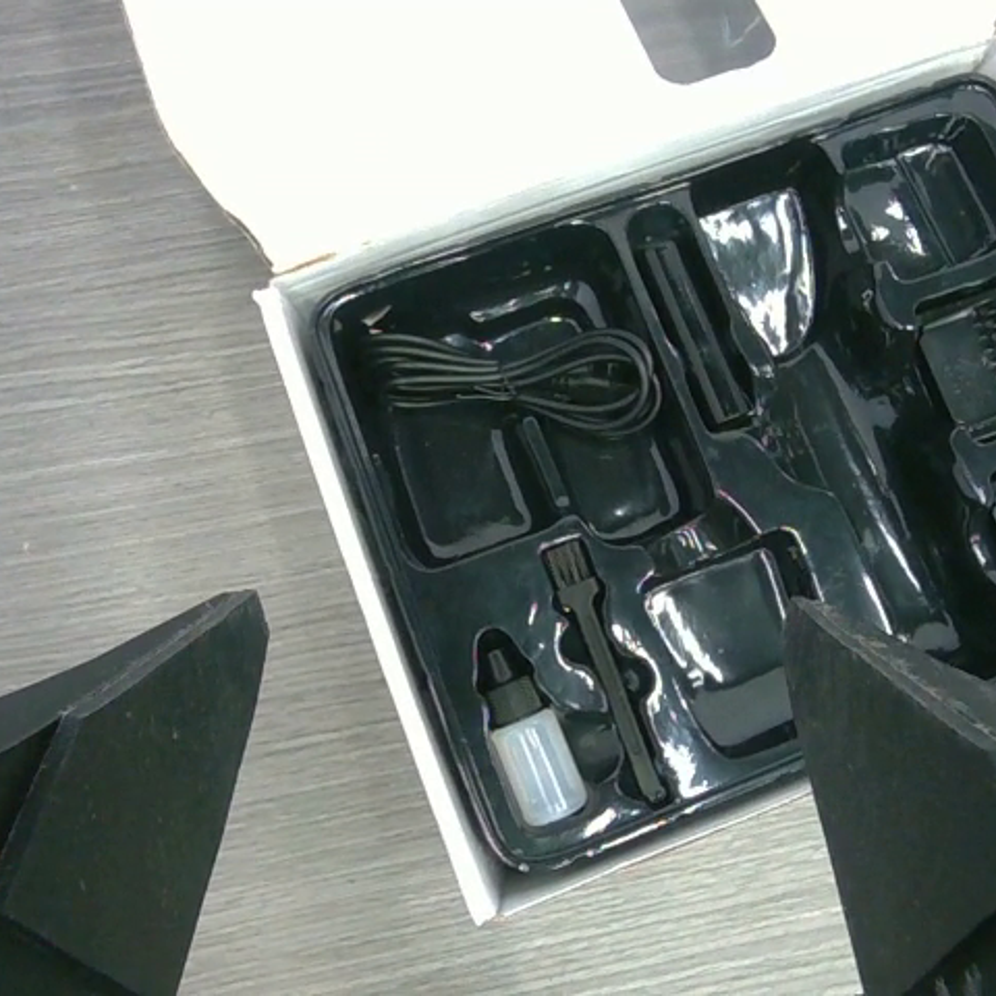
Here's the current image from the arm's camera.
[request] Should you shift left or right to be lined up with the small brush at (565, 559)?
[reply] Right for the small brush at (565, 559).
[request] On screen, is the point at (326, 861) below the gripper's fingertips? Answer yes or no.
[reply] Yes.
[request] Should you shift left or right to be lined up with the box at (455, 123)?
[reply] Left for the box at (455, 123).
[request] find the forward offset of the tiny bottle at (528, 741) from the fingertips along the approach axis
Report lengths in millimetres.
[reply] That'd be 35 mm.
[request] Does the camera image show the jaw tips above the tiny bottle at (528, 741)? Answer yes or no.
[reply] Yes.
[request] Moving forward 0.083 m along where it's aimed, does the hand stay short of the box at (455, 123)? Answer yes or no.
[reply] Yes.
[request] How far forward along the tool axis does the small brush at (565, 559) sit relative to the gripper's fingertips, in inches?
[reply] Around 3.3 in forward.
